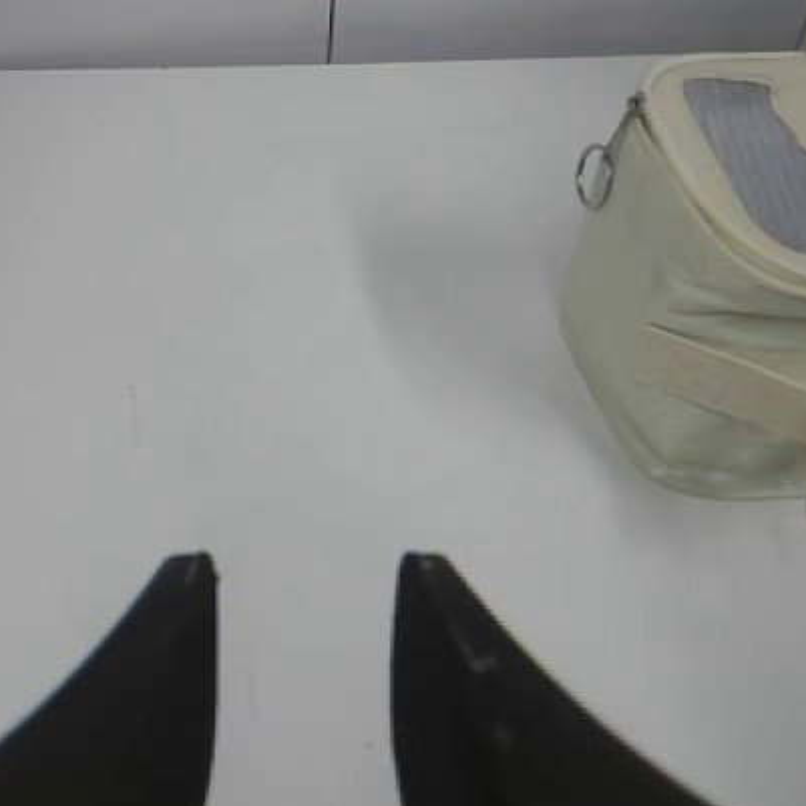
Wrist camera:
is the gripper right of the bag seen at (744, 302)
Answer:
No.
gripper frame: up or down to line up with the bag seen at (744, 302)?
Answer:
down
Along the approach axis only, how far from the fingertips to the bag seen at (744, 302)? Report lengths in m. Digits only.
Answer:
0.279
